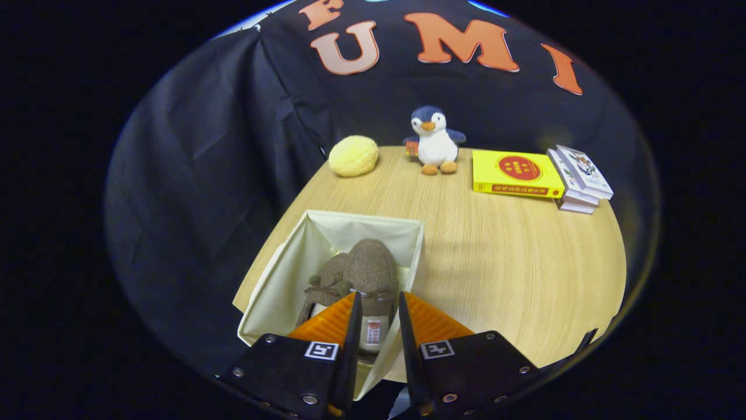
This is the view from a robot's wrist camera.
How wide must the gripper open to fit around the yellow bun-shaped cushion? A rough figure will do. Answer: 163 millimeters
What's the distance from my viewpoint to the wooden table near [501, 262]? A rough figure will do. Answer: 327 millimeters
